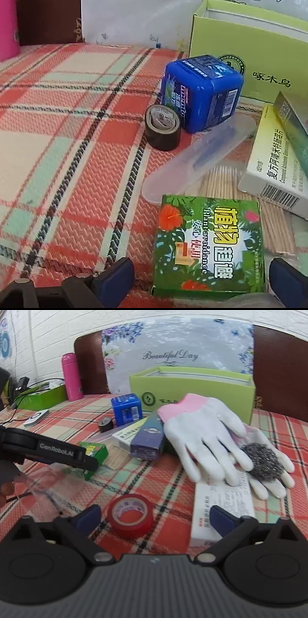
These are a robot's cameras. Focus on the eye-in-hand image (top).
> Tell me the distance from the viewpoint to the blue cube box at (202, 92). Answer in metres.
Roughly 0.226 metres
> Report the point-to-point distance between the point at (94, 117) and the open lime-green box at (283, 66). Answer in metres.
Roughly 0.208 metres
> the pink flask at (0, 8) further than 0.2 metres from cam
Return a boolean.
True
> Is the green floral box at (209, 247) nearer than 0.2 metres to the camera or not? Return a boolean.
True
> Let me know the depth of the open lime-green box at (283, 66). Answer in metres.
Roughly 0.273 metres
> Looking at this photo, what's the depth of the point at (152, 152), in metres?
Roughly 0.235 metres
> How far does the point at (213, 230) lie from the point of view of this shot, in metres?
Roughly 0.150 metres
